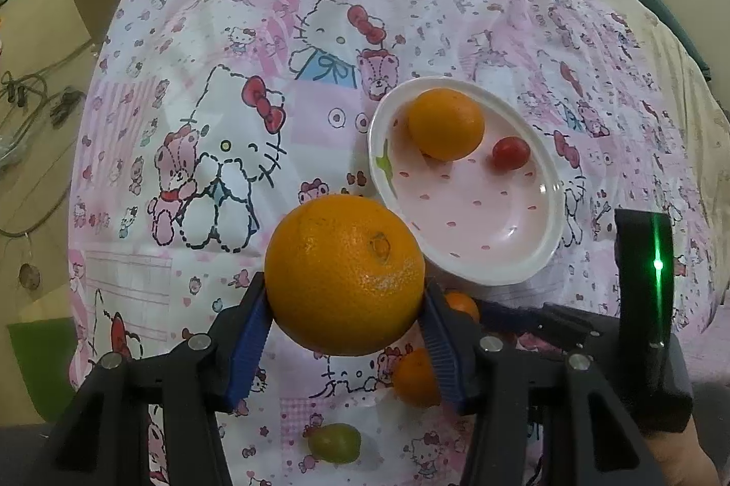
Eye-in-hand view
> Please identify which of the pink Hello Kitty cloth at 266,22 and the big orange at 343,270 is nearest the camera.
The big orange is in front.
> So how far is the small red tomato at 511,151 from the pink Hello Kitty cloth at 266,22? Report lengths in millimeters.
They're about 258 millimeters apart.
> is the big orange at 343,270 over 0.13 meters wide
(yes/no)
No.
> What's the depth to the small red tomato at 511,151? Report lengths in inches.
10.4 inches from the camera.
